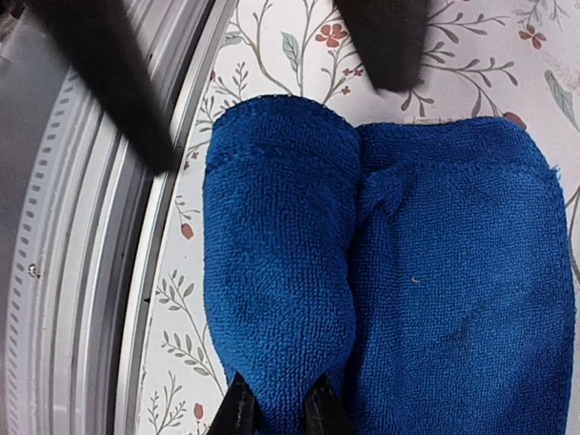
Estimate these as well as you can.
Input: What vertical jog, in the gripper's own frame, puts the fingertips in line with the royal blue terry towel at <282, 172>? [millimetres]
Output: 60 millimetres up
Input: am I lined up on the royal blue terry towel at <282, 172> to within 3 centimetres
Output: no
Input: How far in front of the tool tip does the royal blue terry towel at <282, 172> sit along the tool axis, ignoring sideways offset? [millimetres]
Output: approximately 24 millimetres
